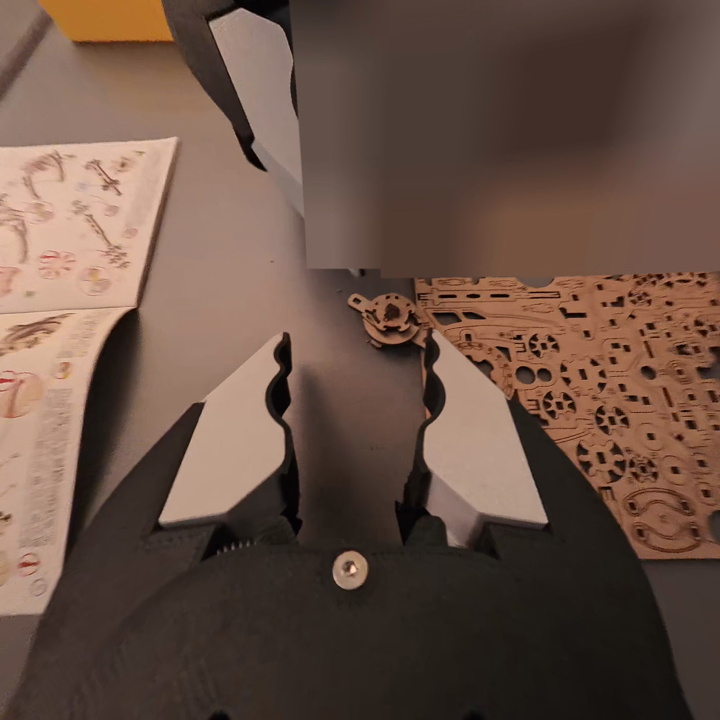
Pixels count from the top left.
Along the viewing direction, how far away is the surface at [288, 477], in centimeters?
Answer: 7.3
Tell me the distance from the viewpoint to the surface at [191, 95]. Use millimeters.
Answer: 260
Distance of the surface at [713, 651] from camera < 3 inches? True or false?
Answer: False
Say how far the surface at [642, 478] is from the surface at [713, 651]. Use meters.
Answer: 0.064
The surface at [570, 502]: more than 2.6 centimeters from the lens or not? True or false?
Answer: True
